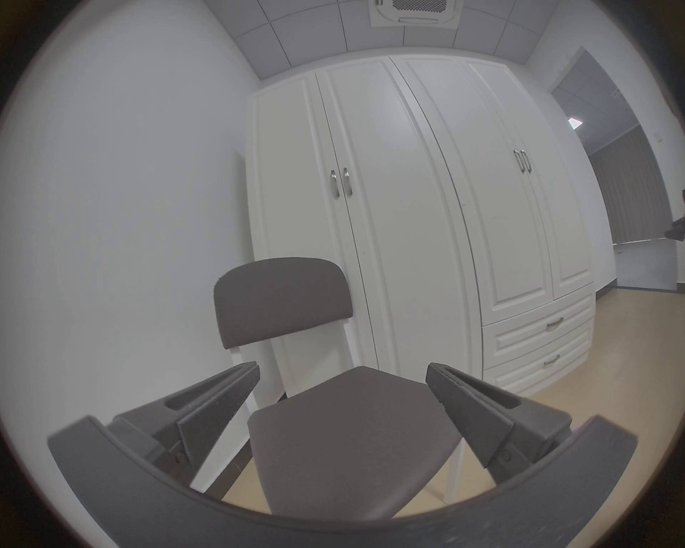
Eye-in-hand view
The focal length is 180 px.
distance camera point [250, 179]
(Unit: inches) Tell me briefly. About 27.1 inches.
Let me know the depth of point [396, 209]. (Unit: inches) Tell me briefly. About 23.6 inches.
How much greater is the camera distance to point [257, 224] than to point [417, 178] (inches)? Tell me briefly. Around 3.9 inches deeper.
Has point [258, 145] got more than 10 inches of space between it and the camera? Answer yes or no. yes
